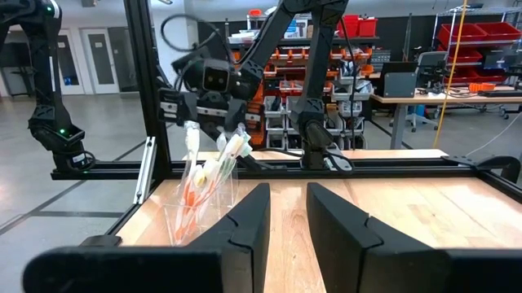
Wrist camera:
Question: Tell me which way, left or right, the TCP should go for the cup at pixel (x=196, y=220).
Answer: left

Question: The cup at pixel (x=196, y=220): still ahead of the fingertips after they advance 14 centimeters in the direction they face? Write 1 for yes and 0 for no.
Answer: 1

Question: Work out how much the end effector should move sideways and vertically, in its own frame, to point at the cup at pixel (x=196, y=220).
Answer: 11.4 centimeters to the left and 19.5 centimeters down

